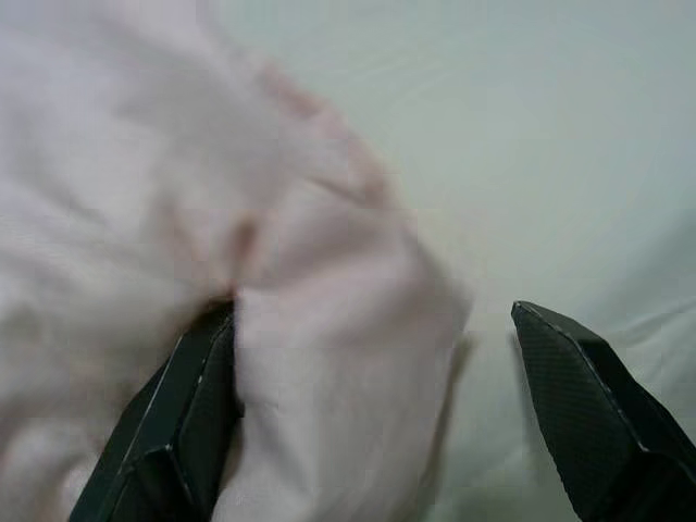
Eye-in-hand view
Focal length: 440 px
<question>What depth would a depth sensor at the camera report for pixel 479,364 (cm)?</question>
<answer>12.8 centimeters.</answer>
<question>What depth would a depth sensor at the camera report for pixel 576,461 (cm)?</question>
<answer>8.3 centimeters.</answer>
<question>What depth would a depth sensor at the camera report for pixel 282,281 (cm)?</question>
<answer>9.0 centimeters.</answer>
